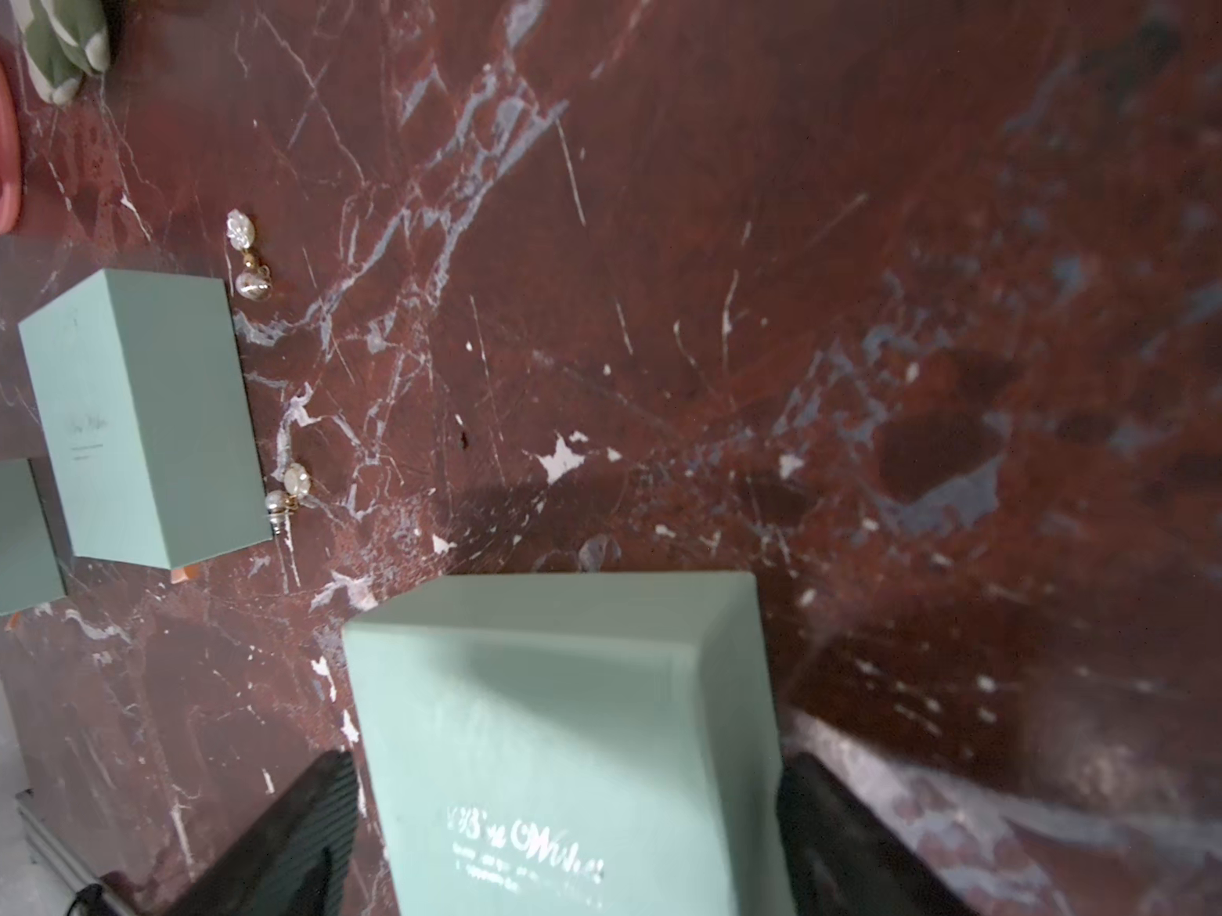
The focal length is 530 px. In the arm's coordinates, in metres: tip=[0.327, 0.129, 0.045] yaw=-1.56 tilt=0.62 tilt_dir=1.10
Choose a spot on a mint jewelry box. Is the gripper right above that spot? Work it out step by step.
Mint jewelry box: at (558, 693)
Spot straight below the gripper: (565, 773)
Error right in the image ≈ 0.000 m
Error up in the image ≈ 0.016 m
Image right, in the arm's axes = (cos(yaw), sin(yaw)) = (cos(-1.56), sin(-1.56)) = (0.011, -1.000)
Image up, in the arm's axes = (-sin(yaw), cos(yaw)) = (1.000, 0.011)
Move = error right × image right + error up × image up = 0.000 × (0.011, -1.000) + 0.016 × (1.000, 0.011) = (0.016, 0.000) m
Goal = tip + move = (0.327, 0.129) + (0.016, 0.000) = (0.343, 0.129) m
Distance to move = √(0.016² + 0.000²) = 0.016 m
Lined up (within 0.02 m)? 0.016 < 0.02, so yes
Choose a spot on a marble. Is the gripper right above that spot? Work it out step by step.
Marble: at (884, 246)
Spot straight below the gripper: (565, 773)
Error right in the image ≈ 0.040 m
Error up in the image ≈ 0.086 m
Image right, in the arm's axes = (cos(yaw), sin(yaw)) = (cos(-1.56), sin(-1.56)) = (0.011, -1.000)
Image up, in the arm's axes = (-sin(yaw), cos(yaw)) = (1.000, 0.011)
Move = error right × image right + error up × image up = 0.040 × (0.011, -1.000) + 0.086 × (1.000, 0.011) = (0.086, -0.039) m
Goal = tip + move = (0.327, 0.129) + (0.086, -0.039) = (0.413, 0.090) m
Distance to move = √(0.086² + (-0.039)²) = 0.094 m
Lined up (within 0.02 m)? 0.094 ≥ 0.02, so no
